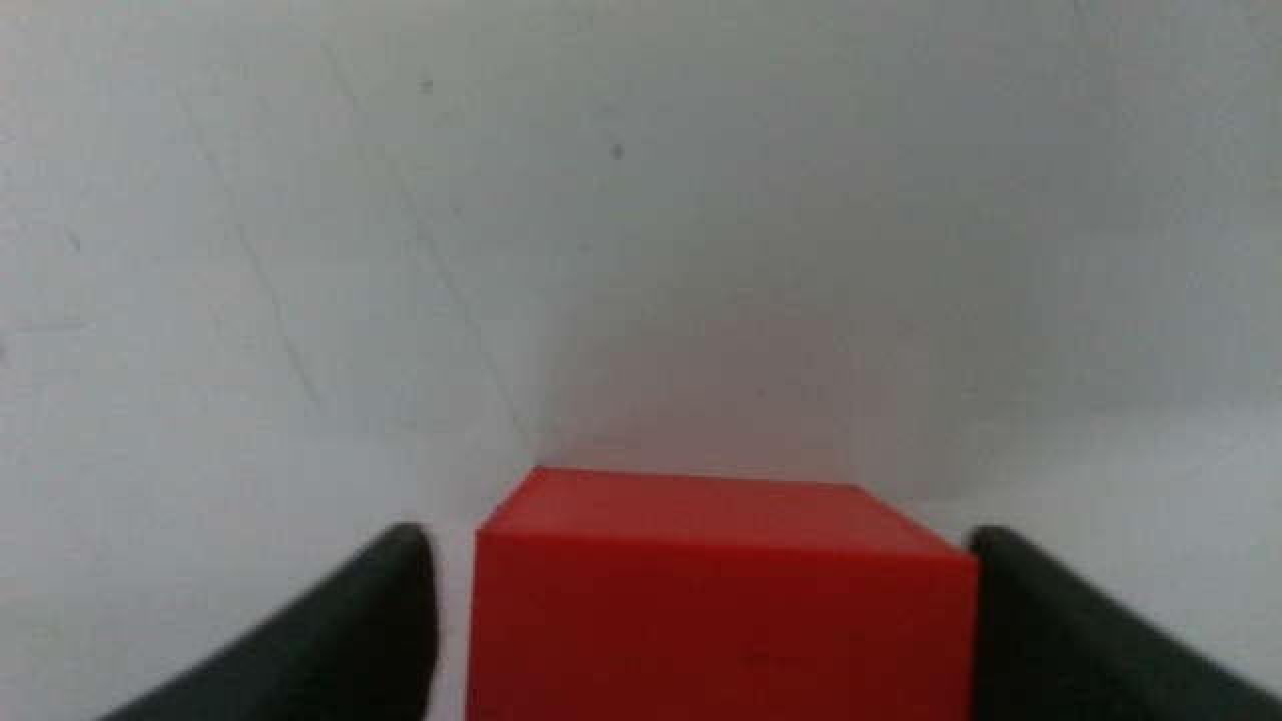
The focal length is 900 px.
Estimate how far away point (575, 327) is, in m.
0.139
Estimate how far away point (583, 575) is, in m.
0.090
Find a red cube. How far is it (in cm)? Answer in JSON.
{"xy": [692, 599], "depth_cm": 9.0}
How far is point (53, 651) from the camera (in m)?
0.140
